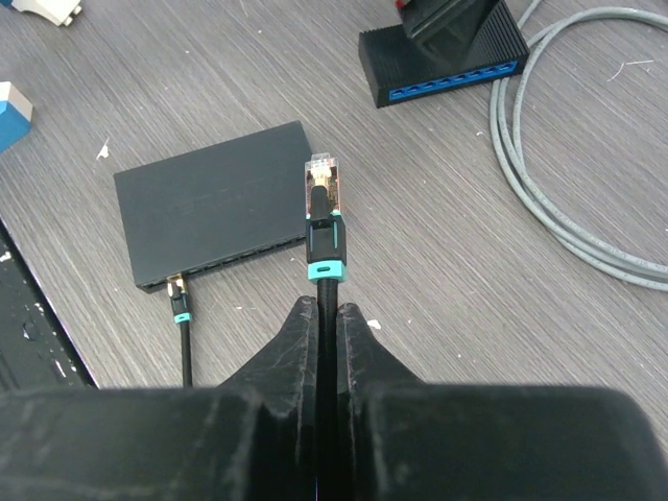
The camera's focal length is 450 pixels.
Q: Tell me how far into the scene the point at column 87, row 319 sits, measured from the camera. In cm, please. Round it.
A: 35 cm
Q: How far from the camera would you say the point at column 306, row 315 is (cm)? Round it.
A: 12 cm
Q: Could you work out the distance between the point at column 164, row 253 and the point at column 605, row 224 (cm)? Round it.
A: 36 cm
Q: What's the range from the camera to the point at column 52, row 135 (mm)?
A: 405 mm
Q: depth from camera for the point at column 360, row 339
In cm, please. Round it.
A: 11 cm
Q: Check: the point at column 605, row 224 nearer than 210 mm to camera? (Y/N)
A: N
